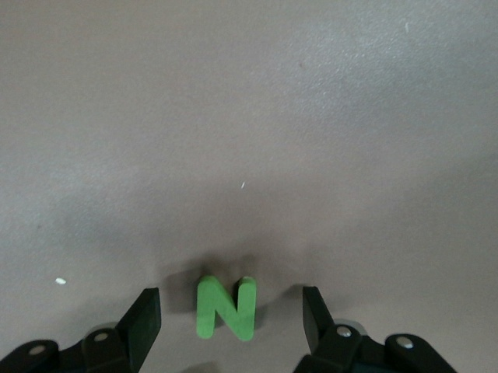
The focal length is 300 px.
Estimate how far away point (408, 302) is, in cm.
15.6
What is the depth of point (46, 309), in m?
0.16
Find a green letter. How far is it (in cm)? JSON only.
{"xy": [213, 298], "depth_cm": 15.0}
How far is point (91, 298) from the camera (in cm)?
15.9
